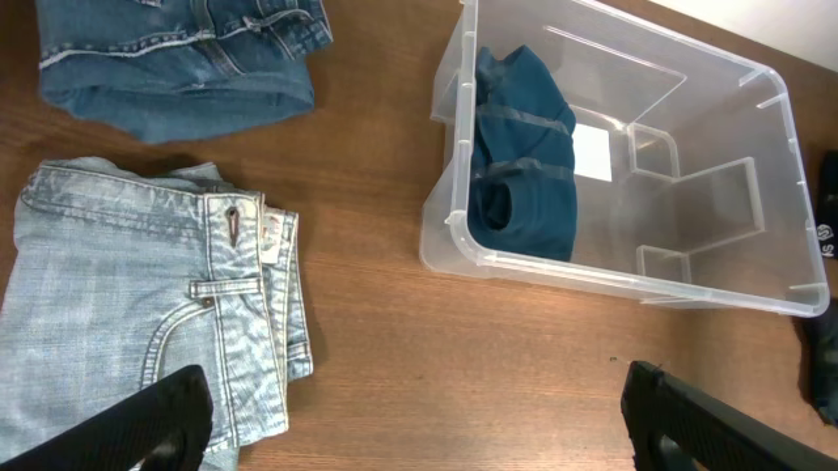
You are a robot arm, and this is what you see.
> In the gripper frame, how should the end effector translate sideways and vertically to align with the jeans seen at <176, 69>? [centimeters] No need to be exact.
left 19 centimeters, then up 4 centimeters
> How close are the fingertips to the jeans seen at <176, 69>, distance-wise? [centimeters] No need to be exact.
35 centimeters
